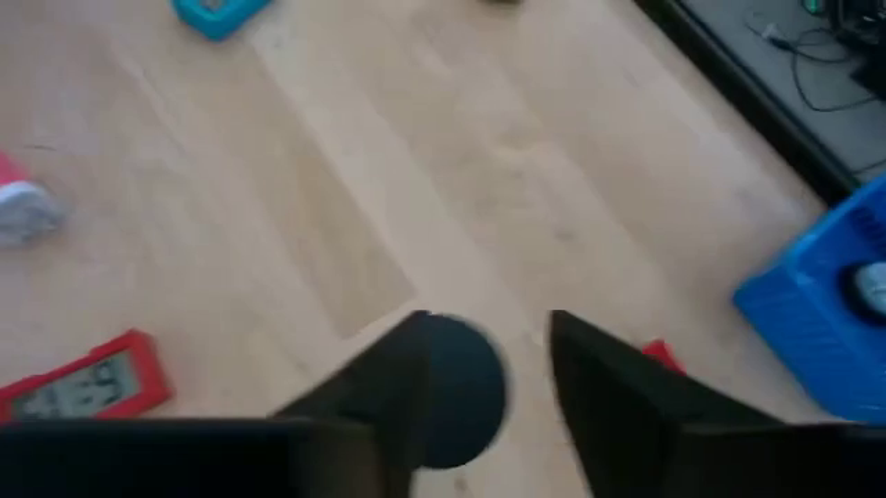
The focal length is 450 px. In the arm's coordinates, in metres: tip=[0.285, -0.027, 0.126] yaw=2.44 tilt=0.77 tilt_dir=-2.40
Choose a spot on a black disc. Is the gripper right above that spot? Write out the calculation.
Black disc: pixel (464, 388)
Spot straight below the gripper: (466, 351)
Gap right in the picture ≈ -0.001 m
Gap up in the picture ≈ -0.011 m
Picture right, in the arm's axes = (cos(yaw), sin(yaw)) = (cos(2.44), sin(2.44)) = (-0.764, 0.645)
Picture up, in the arm's axes = (-sin(yaw), cos(yaw)) = (-0.645, -0.764)
Move = gap right × picture right + gap up × picture up = -0.001 × (-0.764, 0.645) + (-0.011) × (-0.645, -0.764) = (0.008, 0.008) m
Goal = tip + move = (0.285, -0.027) + (0.008, 0.008) = (0.293, -0.019) m
Length of the move = √(0.008² + 0.008²) = 0.011 m
Lined up (within 0.02 m)? 0.011 < 0.02, so yes
